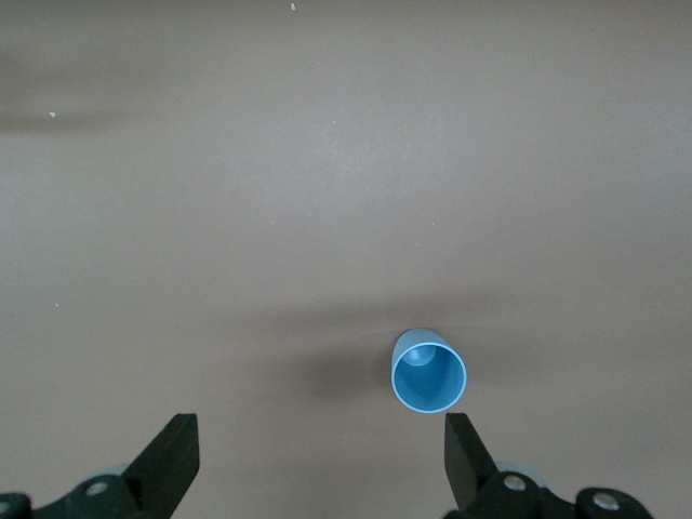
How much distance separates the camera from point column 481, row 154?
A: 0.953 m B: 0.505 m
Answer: B
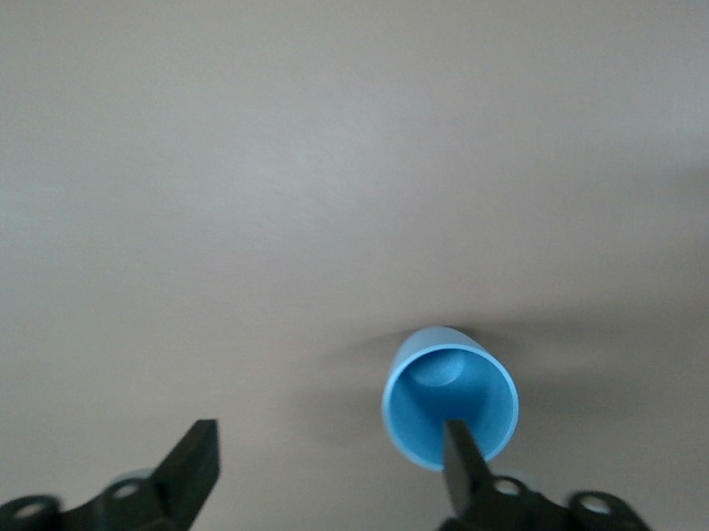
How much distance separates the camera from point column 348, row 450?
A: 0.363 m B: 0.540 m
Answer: A
